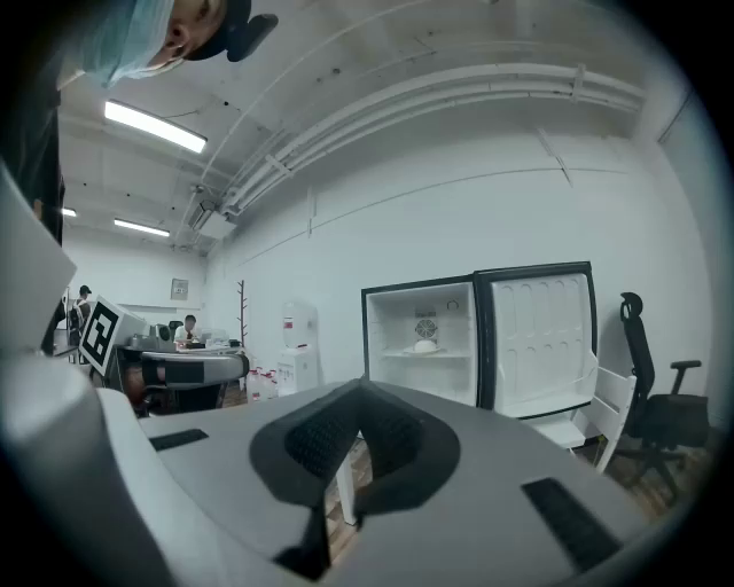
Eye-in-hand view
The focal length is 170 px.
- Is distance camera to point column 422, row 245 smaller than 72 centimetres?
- no
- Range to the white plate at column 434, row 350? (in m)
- Estimated at 0.600 metres.
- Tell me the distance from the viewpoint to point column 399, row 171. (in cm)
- About 136.1 centimetres from the camera.
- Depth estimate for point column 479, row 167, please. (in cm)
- About 104.5 centimetres.
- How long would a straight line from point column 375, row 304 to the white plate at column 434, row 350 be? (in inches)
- Estimated: 11.4 inches.
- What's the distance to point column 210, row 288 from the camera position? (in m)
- Close to 3.294 metres.
